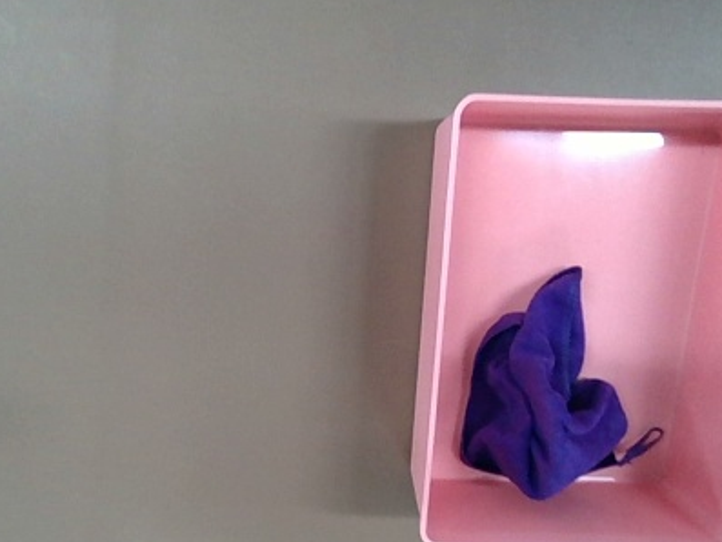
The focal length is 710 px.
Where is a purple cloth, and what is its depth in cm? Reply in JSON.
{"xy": [533, 408], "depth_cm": 53.0}
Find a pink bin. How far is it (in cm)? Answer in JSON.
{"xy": [433, 326], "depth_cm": 50.5}
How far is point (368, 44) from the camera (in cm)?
52.5
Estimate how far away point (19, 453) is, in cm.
61.3
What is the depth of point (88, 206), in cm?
55.8
